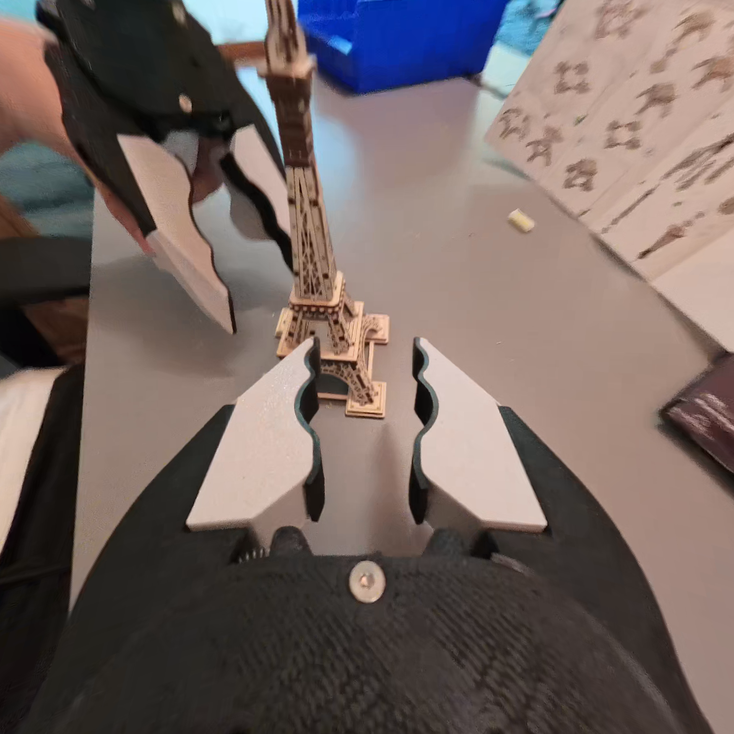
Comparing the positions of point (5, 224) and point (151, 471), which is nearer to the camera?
point (151, 471)

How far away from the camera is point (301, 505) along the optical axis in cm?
7.1

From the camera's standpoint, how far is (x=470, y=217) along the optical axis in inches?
12.53

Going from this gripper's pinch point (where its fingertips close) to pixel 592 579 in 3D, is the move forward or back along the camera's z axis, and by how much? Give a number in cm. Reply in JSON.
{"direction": "back", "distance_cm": 9.9}

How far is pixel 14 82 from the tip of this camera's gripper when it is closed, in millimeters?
222

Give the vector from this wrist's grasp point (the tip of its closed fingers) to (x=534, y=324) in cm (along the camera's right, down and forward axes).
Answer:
(13.2, -1.9, 9.0)

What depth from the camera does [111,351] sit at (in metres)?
0.220

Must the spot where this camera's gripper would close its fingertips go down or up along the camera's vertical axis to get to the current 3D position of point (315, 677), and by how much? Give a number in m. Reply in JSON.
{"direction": "down", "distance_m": 0.055}

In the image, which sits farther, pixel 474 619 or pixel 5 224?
pixel 5 224

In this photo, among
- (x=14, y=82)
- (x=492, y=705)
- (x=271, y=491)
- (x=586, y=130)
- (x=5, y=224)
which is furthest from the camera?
(x=5, y=224)

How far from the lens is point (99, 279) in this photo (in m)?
0.258

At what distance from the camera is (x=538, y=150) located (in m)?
0.343

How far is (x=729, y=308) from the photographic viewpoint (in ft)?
0.732

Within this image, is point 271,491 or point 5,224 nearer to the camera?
point 271,491

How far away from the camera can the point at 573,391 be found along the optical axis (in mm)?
211

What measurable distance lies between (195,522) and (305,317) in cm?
11.3

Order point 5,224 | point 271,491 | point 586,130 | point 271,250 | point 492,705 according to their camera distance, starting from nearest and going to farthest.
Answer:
point 492,705 < point 271,491 < point 271,250 < point 586,130 < point 5,224

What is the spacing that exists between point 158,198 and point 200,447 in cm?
14.2

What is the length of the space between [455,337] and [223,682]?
22.2 cm

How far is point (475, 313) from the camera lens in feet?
0.813

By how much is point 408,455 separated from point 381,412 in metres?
0.031

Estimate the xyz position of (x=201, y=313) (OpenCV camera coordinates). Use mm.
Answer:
(-130, -42, 241)

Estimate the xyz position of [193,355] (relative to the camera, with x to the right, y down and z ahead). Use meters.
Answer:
(-0.124, -0.008, 0.220)

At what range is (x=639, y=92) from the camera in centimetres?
27.7

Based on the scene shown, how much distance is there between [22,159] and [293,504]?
287.1 centimetres

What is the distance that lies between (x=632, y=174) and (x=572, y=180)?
2.08 inches

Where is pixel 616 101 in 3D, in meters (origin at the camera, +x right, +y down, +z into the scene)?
(0.235, -0.250, 0.290)
